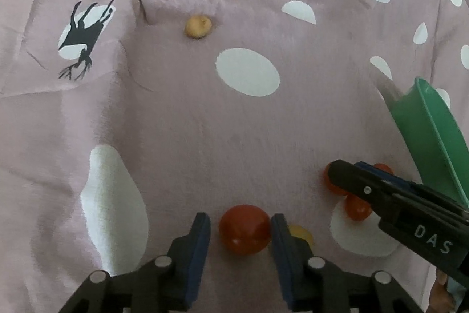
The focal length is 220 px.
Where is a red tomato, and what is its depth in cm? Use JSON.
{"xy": [244, 230], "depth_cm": 11.6}
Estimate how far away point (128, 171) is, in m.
0.122
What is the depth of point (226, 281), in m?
0.123
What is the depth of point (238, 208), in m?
0.126
